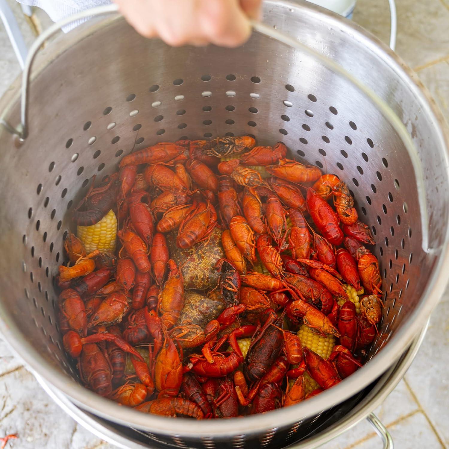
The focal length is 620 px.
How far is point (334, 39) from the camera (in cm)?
63.6
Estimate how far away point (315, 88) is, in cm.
70.0
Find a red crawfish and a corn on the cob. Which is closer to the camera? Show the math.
Red crawfish: pixel (172, 408), depth ≈ 68.7 cm
Corn on the cob: pixel (99, 234), depth ≈ 77.2 cm
Depths: 68.7 < 77.2
Closer: red crawfish
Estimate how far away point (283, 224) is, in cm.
80.9
